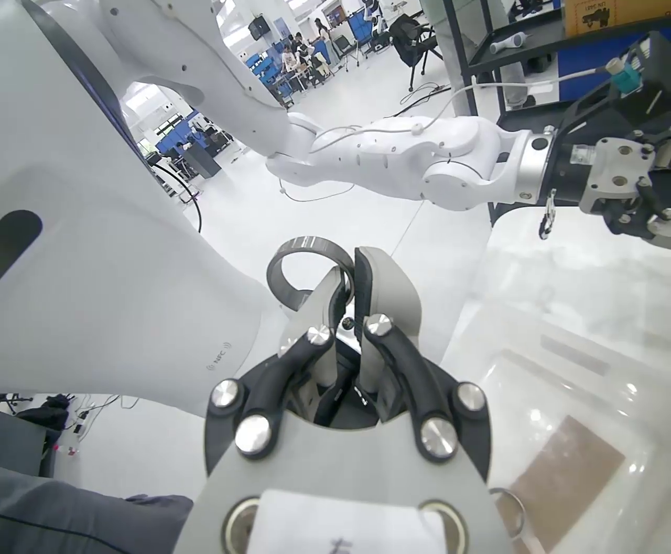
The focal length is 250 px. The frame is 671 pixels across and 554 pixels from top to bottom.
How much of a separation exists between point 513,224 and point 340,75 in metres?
5.510

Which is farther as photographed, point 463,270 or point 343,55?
point 343,55

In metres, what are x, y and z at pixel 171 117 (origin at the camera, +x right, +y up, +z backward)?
(-2.905, 2.524, -4.047)

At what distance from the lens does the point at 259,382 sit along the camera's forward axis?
2.85 inches

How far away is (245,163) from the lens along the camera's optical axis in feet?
13.298

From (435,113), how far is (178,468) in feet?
10.772

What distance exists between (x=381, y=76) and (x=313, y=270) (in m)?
3.418

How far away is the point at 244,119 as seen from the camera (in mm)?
339

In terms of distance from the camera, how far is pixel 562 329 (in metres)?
0.308

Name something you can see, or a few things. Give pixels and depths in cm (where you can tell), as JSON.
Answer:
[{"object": "grey metal ring", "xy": [309, 273]}, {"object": "thin ring", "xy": [506, 503]}, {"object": "brown card", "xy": [565, 467], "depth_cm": 23.2}]

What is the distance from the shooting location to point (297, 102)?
4.657m

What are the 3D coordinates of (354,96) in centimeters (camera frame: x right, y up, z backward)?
(19.7, 243.7, -354.9)

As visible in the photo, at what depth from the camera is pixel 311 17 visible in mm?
4468

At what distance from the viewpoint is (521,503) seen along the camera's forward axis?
0.231 m

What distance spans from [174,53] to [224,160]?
203.44 inches

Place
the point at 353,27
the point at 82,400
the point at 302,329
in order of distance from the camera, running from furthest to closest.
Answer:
the point at 353,27, the point at 82,400, the point at 302,329

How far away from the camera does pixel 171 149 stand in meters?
3.934

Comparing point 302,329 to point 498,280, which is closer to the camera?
point 302,329
